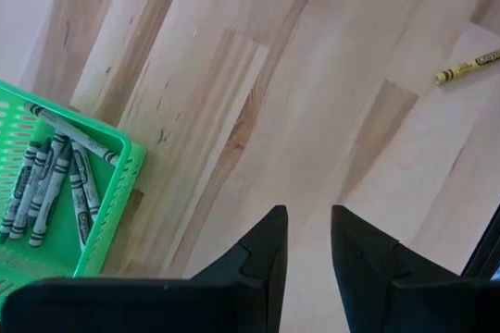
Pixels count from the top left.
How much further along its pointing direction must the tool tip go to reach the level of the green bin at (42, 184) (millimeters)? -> Around 126 millimeters.
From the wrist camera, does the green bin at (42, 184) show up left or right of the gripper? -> Left.
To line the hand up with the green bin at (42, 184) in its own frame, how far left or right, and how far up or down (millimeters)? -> Left by 209 millimeters; down by 39 millimeters.
